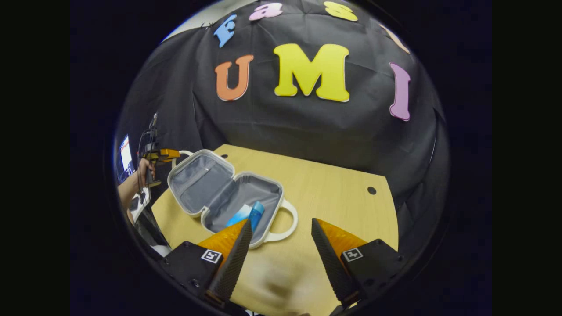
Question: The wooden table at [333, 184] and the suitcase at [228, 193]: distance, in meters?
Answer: 0.44 m.

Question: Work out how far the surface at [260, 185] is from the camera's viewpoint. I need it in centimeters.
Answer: 55 cm.

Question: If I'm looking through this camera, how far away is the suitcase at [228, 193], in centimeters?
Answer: 47 cm.

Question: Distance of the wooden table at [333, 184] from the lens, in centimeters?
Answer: 58 cm.

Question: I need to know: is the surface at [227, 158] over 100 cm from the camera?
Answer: No.

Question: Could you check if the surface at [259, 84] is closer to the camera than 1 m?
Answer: Yes.

